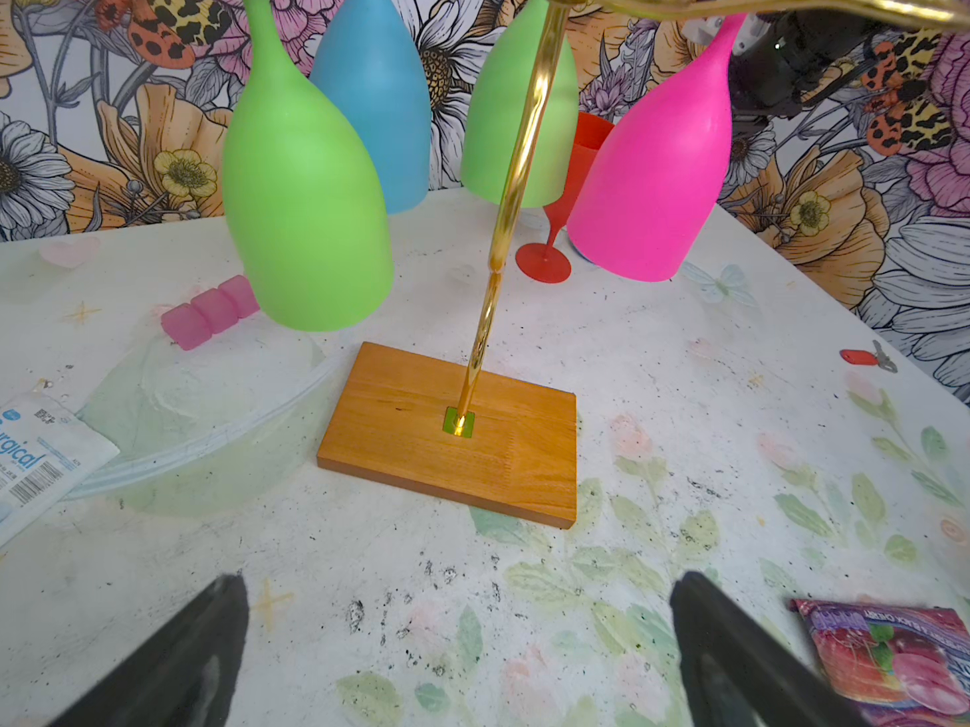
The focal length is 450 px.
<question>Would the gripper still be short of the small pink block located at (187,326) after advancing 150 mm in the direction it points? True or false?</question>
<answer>True.</answer>
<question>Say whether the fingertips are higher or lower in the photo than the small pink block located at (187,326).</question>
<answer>Lower.</answer>
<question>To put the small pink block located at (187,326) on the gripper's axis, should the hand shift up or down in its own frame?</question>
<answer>down</answer>
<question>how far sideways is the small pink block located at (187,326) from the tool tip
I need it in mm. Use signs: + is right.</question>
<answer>-261</answer>
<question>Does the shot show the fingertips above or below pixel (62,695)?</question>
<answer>Above.</answer>
